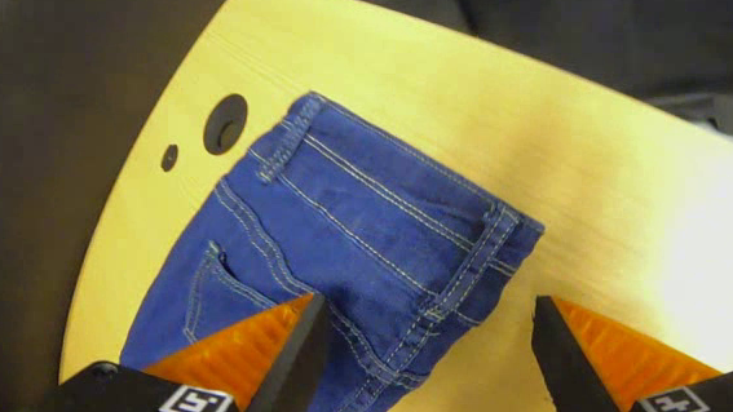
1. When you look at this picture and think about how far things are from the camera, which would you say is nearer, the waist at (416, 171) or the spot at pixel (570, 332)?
the spot at pixel (570, 332)
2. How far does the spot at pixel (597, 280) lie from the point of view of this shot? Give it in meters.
The camera is 0.161 meters from the spot at pixel (597, 280).
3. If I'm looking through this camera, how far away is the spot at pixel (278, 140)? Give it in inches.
It's about 10.1 inches away.
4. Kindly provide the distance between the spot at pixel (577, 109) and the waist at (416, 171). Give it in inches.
Around 3.4 inches, point to point.
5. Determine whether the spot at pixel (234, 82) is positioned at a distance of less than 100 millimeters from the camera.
nope
